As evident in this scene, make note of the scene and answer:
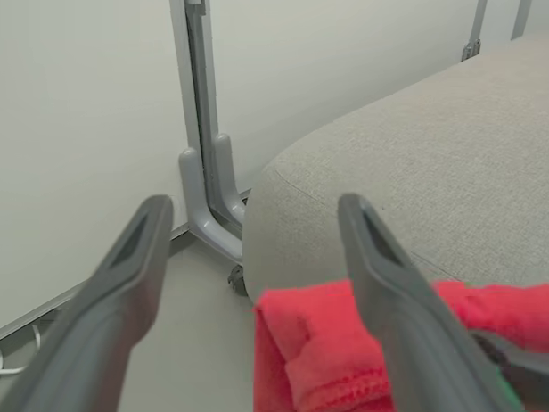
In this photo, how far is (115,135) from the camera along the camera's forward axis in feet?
2.230

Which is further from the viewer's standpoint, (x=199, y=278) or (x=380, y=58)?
(x=380, y=58)

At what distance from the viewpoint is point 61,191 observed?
65.4 centimetres

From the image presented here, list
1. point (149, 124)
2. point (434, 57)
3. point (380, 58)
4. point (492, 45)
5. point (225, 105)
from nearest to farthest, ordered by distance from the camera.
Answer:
point (149, 124), point (225, 105), point (380, 58), point (434, 57), point (492, 45)

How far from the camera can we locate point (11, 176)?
0.592 metres

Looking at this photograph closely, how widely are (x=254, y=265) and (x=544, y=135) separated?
0.406 m

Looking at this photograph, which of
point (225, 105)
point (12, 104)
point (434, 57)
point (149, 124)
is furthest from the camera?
point (434, 57)

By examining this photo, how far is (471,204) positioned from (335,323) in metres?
0.373

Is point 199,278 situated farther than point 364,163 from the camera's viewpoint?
Yes

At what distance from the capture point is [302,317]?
0.120 meters

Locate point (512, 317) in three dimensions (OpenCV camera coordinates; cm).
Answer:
(6.6, 3.1, 12.4)

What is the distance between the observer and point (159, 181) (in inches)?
30.82

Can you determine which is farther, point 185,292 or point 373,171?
point 185,292

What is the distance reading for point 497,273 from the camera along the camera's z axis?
38.5cm

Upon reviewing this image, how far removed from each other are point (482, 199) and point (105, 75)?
0.528 metres

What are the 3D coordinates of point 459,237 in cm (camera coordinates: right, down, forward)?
(17.5, 2.9, 41.6)

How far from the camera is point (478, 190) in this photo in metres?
0.455

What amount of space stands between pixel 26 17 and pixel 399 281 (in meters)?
0.607

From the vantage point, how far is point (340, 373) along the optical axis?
0.107m

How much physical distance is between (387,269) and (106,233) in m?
0.738

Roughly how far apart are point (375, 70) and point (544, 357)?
3.647ft

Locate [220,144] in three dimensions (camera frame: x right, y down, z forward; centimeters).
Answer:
(-10.4, -12.2, 84.3)

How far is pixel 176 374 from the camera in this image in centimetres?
70.5
